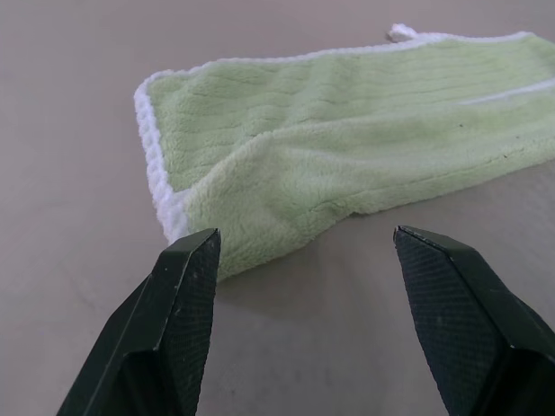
Judging by depth only, is the spot at pixel (x=317, y=321) nearer to the viewer than the towel located at (x=346, y=142)? If something is missing from the image, reply "null".
Answer: yes
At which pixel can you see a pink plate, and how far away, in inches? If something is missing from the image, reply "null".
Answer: null
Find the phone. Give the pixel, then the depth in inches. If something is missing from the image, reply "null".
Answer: null
